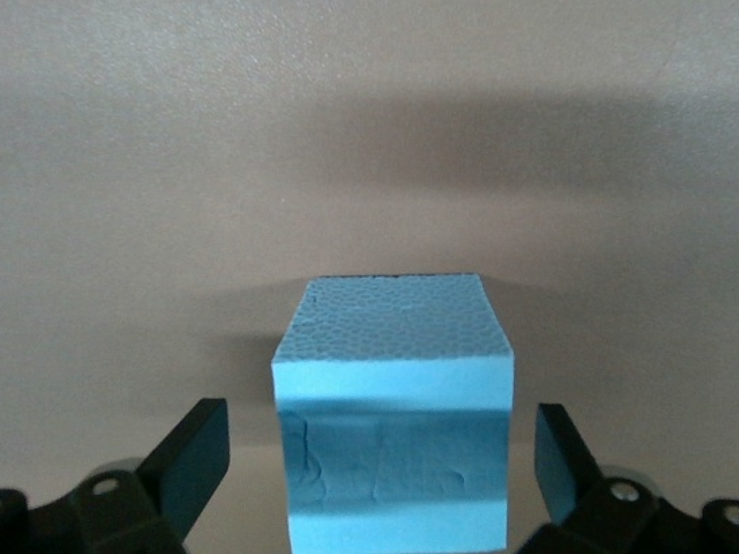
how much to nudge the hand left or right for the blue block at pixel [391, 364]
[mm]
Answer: right: 5 mm
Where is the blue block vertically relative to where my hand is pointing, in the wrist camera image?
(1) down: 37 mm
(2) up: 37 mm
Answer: (2) up: 37 mm
